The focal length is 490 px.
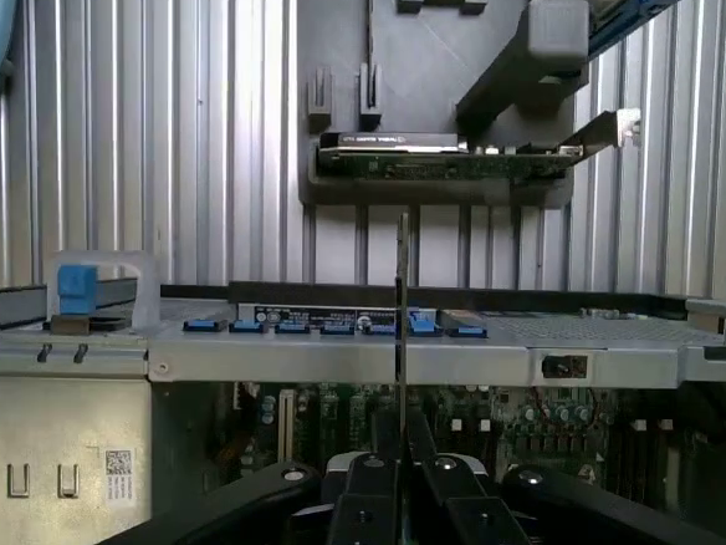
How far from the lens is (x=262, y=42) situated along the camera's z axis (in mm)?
362

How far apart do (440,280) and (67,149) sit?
0.291 meters

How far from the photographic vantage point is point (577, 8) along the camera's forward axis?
22.9cm

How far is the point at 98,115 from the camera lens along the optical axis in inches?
13.91

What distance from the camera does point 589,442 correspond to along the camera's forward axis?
1.189 ft

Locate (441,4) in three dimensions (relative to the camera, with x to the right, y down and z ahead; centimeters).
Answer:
(5.8, -19.6, 36.1)

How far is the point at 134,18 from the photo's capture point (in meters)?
0.355

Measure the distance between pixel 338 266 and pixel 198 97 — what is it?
0.161 metres

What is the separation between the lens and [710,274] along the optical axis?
0.391 metres

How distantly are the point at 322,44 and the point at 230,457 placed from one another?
11.37 inches

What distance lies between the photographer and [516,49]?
0.799 ft

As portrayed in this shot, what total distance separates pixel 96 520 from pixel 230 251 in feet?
0.670

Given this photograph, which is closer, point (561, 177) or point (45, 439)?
point (45, 439)

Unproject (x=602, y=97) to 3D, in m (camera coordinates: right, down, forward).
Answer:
(0.186, -0.136, 0.383)

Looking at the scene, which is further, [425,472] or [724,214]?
[724,214]

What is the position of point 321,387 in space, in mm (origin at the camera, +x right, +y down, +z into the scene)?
(-30, 83, 350)

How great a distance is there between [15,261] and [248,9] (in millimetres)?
251

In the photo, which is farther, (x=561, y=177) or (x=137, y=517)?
(x=561, y=177)

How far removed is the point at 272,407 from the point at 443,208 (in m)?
0.194

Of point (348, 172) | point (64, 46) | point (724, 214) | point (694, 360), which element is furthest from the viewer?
point (724, 214)

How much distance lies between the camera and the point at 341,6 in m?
0.358

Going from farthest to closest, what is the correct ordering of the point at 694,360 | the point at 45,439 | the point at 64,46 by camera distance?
the point at 64,46 → the point at 694,360 → the point at 45,439

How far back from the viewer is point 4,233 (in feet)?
1.144
